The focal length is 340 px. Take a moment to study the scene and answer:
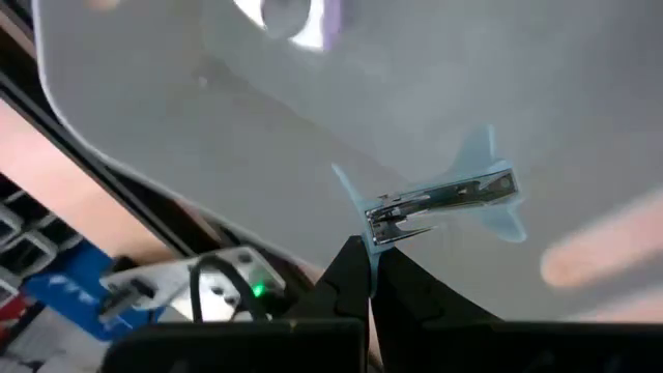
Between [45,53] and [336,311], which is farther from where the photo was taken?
[45,53]

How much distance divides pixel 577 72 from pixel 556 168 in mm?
53

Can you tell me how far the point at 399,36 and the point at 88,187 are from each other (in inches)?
10.74

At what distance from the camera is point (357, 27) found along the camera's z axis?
0.15 m

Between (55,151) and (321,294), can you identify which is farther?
(55,151)

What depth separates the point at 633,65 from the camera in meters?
0.14

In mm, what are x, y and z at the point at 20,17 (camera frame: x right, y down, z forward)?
(-175, -96, 185)

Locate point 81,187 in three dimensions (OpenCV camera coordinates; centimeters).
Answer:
(-21.1, -0.3, 27.7)

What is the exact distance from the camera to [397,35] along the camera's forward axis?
0.483ft

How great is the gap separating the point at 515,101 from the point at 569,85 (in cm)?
2.2

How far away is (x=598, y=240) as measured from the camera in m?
0.20

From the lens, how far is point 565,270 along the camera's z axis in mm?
227

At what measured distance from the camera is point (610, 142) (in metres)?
0.16

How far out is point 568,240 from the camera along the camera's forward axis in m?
0.21

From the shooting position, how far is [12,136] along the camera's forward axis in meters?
0.25

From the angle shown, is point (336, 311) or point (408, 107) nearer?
point (336, 311)

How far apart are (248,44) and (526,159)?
154 millimetres
